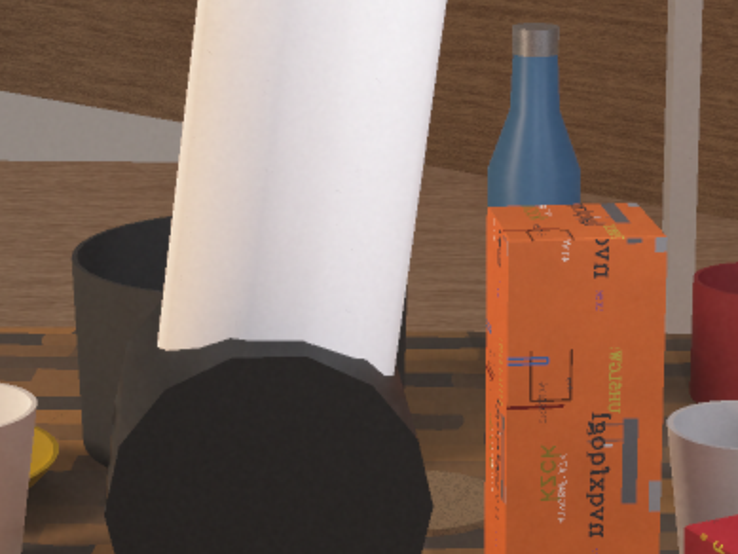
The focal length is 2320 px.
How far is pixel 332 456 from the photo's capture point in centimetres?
77.5

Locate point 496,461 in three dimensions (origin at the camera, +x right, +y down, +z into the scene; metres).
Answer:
(0.059, 0.085, 1.076)

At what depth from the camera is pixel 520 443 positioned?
1042 millimetres

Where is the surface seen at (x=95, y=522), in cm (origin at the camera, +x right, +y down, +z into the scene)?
(-14.9, 13.4, 128.0)

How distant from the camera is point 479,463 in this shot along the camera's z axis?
1.365 metres

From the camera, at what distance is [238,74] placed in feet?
2.513

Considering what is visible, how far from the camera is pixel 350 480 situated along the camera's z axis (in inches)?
30.62

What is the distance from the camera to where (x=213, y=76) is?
77.5 centimetres

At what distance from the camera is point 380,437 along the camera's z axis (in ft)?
2.541

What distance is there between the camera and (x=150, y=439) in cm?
76.9

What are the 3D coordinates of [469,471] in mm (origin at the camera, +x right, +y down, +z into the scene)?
(58, 113, 1353)

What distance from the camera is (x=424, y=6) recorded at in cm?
77.1
